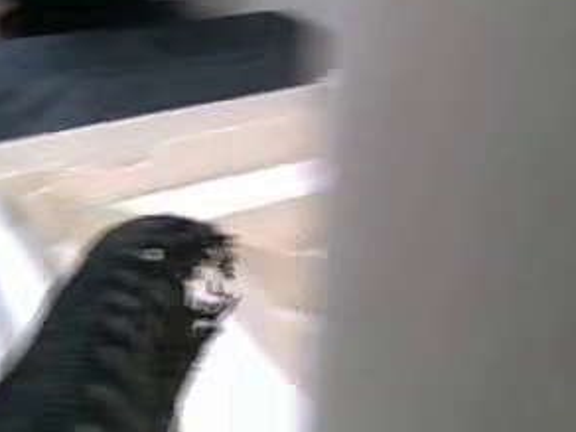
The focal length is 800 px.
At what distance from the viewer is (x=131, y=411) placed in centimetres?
8.4

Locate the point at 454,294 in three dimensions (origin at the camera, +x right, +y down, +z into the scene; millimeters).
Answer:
(14, 7, 67)

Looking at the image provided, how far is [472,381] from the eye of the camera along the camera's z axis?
68 millimetres

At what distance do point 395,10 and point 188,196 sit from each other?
1.443 ft

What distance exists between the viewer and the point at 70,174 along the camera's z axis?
0.50 m

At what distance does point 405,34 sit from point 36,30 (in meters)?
0.98

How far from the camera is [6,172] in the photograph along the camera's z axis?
1.644ft

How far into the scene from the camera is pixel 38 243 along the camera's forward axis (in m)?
0.43

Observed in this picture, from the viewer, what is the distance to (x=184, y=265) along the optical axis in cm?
9.6

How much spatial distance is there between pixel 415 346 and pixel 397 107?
21 millimetres

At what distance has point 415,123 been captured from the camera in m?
0.06

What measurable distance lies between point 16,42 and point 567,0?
82.8cm

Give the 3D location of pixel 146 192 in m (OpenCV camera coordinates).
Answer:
(-0.088, -0.015, 0.501)

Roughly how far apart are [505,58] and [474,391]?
0.03 m

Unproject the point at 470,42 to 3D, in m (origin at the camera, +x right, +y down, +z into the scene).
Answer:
(0.014, -0.013, 0.060)

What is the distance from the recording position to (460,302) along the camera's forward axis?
0.07 metres

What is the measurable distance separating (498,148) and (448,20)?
0.42 inches

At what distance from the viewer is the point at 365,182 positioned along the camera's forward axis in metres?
0.07
